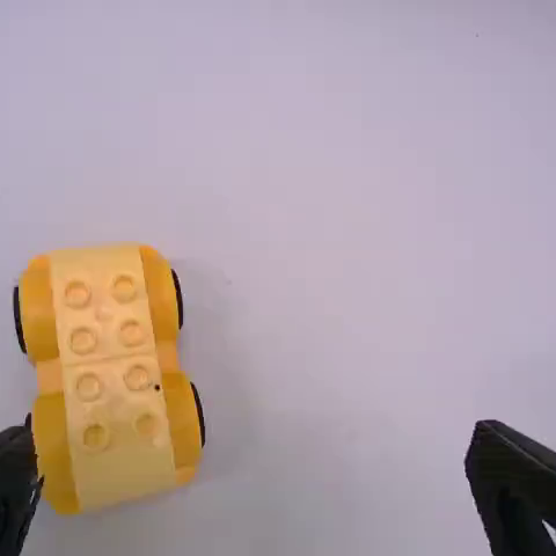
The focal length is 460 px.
(1) How far laterally do the gripper fingers have to travel to be aligned with the black wheel seen at <16, 307>? Use cm. Digits only. Positive means right.
Solution: -8.6
(2) what's the forward distance to the black wheel seen at <16, 307> from the fingertips along the approach axis
Use cm. Digits only.
Solution: 7.3
